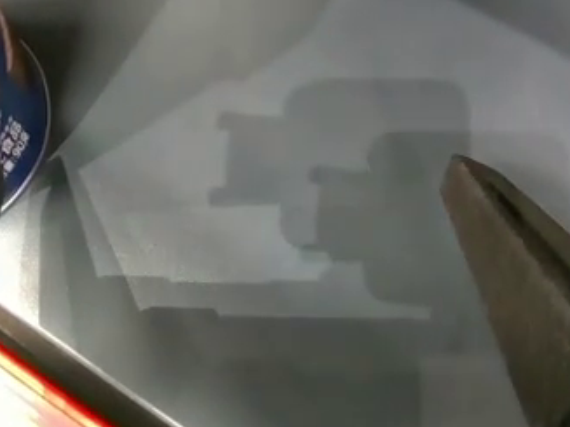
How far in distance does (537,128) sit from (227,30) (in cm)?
8.7

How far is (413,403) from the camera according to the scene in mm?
144

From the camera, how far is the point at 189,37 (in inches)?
6.26

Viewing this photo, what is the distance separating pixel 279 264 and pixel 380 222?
0.093 feet

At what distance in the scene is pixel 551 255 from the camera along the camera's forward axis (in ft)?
0.331

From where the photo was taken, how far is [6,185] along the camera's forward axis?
132 mm

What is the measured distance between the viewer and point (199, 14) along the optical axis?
6.34 inches

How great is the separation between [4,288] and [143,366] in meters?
0.041

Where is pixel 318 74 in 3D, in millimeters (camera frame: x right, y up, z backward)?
(8, 39, -161)

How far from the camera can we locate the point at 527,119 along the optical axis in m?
0.167

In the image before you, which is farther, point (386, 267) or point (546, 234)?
point (386, 267)

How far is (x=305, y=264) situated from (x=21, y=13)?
4.24 inches

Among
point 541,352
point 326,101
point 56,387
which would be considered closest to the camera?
point 541,352

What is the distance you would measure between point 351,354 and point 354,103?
0.216 ft

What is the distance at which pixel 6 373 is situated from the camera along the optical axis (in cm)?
13.0

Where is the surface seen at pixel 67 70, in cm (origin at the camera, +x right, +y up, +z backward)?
(-6.1, 4.0, -15.2)

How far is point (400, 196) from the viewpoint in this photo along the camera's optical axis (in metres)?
0.156

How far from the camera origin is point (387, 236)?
15.3 centimetres

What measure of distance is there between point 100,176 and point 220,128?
35 mm

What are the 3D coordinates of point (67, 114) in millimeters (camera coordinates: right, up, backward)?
(-59, 27, -148)

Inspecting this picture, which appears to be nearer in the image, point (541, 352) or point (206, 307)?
point (541, 352)

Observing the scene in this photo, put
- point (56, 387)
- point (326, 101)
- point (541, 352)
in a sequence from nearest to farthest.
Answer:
point (541, 352) → point (56, 387) → point (326, 101)

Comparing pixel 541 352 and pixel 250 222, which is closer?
pixel 541 352
